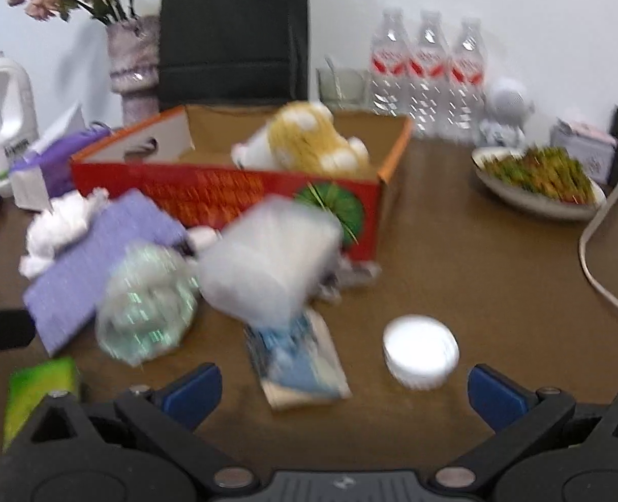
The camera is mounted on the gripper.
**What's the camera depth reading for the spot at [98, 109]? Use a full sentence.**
The depth at the spot at [98, 109] is 0.807 metres.

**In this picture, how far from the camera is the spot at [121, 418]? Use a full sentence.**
Looking through the camera, the spot at [121, 418] is about 0.077 metres away.

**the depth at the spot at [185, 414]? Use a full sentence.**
The spot at [185, 414] is at a depth of 0.101 metres.

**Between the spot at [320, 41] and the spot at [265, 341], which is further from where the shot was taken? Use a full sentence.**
Checking the spot at [265, 341] against the spot at [320, 41], the farther from the camera turns out to be the spot at [320, 41].

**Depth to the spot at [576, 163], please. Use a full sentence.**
In this image, the depth of the spot at [576, 163] is roughly 0.354 metres.

